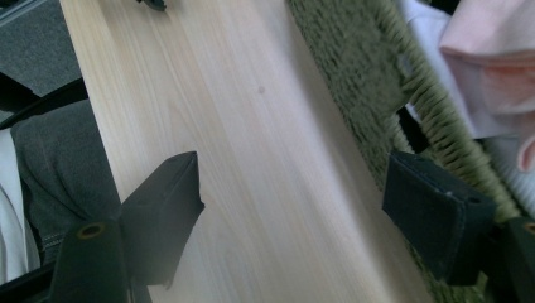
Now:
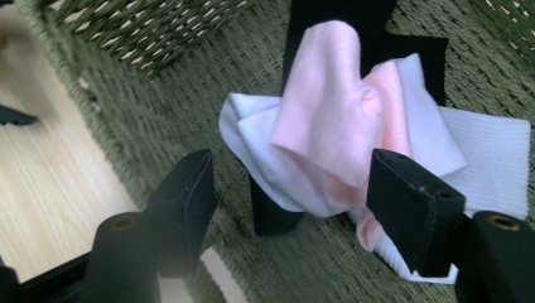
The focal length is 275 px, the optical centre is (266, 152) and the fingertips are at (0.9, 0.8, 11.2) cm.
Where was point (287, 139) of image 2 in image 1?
[463, 42]
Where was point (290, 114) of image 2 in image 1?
[470, 19]
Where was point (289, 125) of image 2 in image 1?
[468, 29]
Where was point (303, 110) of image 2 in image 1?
[489, 14]
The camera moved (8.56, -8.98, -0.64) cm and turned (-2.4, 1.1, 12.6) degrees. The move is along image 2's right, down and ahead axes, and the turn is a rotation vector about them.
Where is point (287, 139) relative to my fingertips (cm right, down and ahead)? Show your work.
Same point in image 1: (463, 42)
Lens distortion: small
With the camera's turn undone = (463, 42) rotated by (2.4, -1.1, -12.6) degrees = (429, -10)
Parallax in y = -10 - 139 = -149 px
Pixels from centre = -10 - 152 = -162 px
Depth = (focal length * move down - pixels from centre * move ahead) / parallax = (275 * (-8.98) - (-162) * (-0.64)) / (-149) = (-2469.5 - 103.68) / (-149) = -2573.18 / (-149) = 17.3 cm
Right of the camera = (x - centre x) * depth / focal length = (287 - 266) * 17.3 / 275 = 1.3 cm
Down from the camera = (y - centre y) * depth / focal length = (139 - 152) * 17.3 / 275 = -0.8 cm
Offset = (right, down, depth) - fingertips = (1.3, -0.8, 17.3) - (0.9, 0.8, 11.2) = (0.4, -1.6, 6.1) cm
Between the fingers? no
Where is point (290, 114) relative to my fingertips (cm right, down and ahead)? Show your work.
Same point in image 1: (470, 19)
Lens distortion: small
With the camera's turn undone = (470, 19) rotated by (2.4, -1.1, -12.6) degrees = (431, -35)
Parallax in y = -35 - 114 = -149 px
Pixels from centre = -35 - 152 = -187 px
Depth = (focal length * move down - pixels from centre * move ahead) / parallax = (275 * (-8.98) - (-187) * (-0.64)) / (-149) = (-2469.5 - 119.68) / (-149) = -2589.18 / (-149) = 17.4 cm
Right of the camera = (x - centre x) * depth / focal length = (290 - 266) * 17.4 / 275 = 1.5 cm
Down from the camera = (y - centre y) * depth / focal length = (114 - 152) * 17.4 / 275 = -2.4 cm
Offset = (right, down, depth) - fingertips = (1.5, -2.4, 17.4) - (0.9, 0.8, 11.2) = (0.6, -3.2, 6.2) cm
Between the fingers? no
